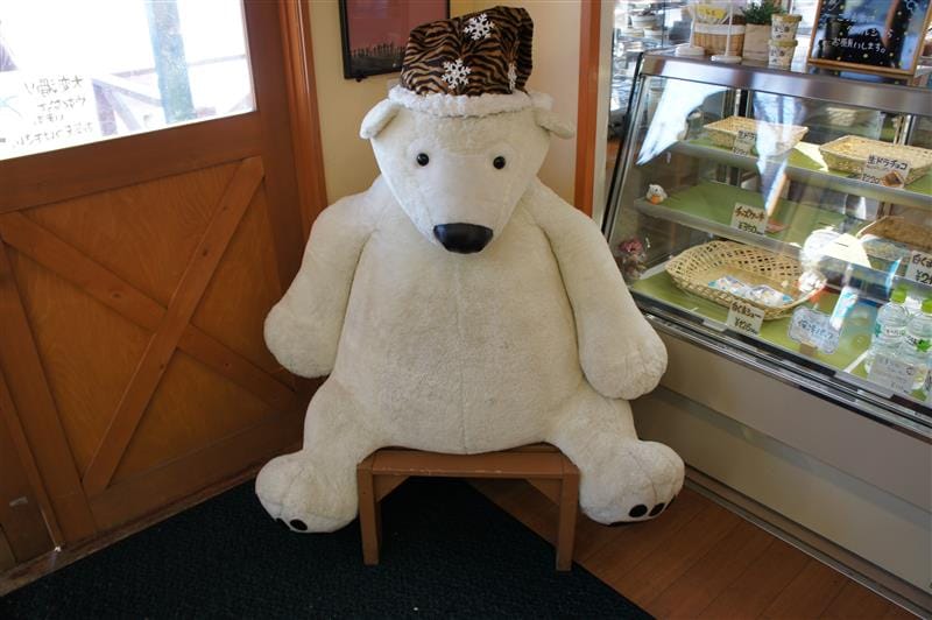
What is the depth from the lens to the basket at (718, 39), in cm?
209.0
